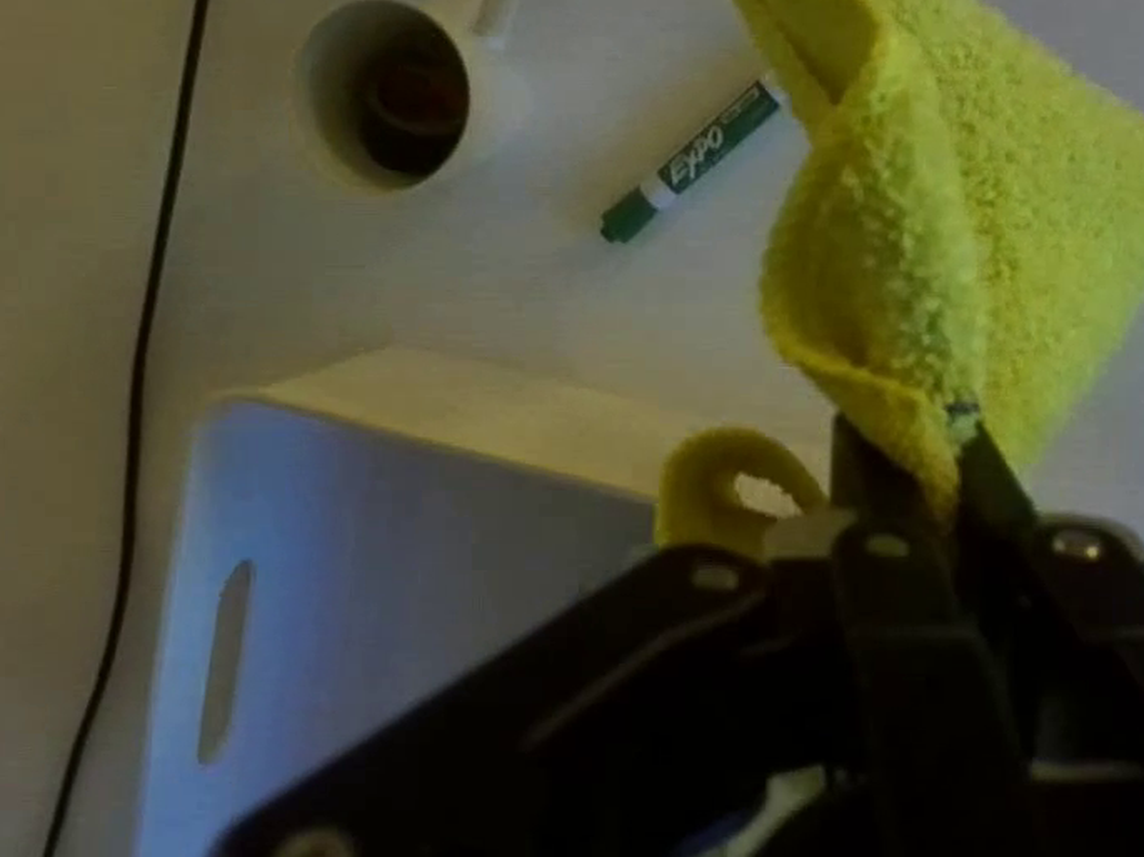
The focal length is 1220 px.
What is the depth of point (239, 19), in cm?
62.4
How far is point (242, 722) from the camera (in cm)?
56.4
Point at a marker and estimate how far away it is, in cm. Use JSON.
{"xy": [689, 160], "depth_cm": 57.0}
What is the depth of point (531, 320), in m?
0.618
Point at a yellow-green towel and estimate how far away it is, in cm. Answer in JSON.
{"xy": [993, 205], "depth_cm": 15.6}
